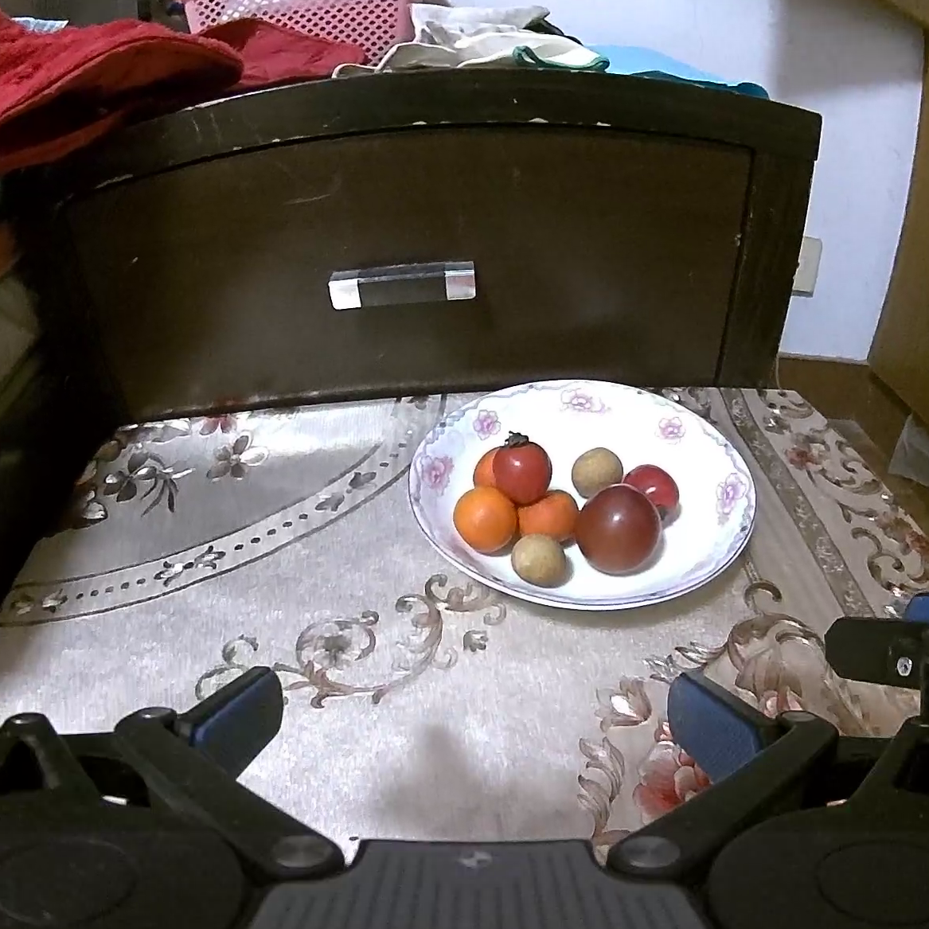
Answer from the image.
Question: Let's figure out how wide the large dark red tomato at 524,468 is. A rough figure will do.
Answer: 3cm

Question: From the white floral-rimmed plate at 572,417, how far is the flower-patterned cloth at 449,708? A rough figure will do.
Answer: 20cm

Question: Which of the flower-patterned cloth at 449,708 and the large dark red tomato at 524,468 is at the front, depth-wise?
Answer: The flower-patterned cloth

